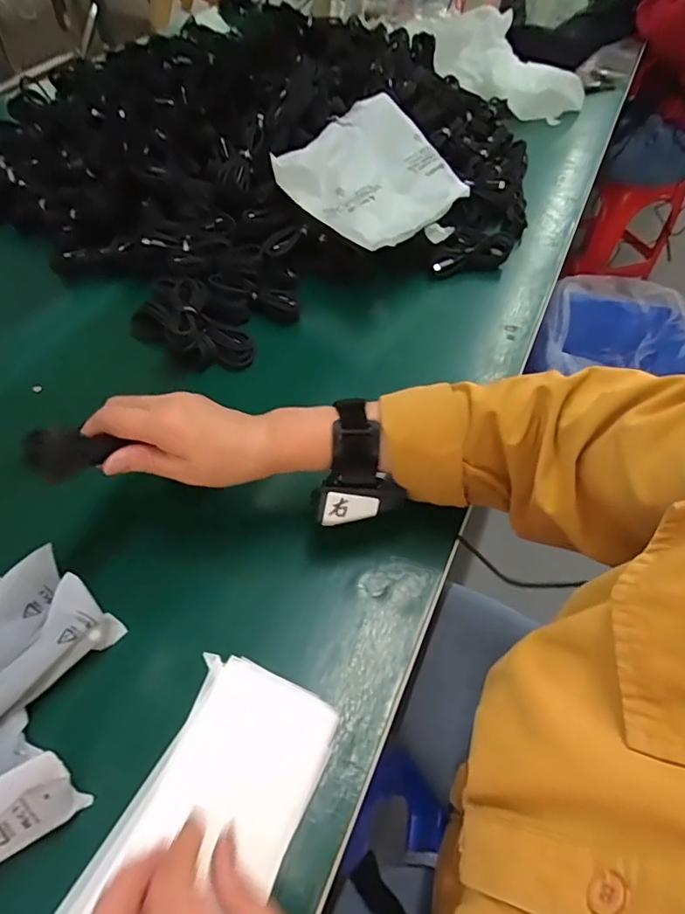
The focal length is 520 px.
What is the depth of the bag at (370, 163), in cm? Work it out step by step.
Edges: (324, 129), (415, 234)
True span ≈ 16.0 cm
Apparent span = √((415 - 324)² + (234 - 129)²) = 139 px
Depth = focal length · true span / apparent span = 520 · 16.0 / 139 = 59.9 cm
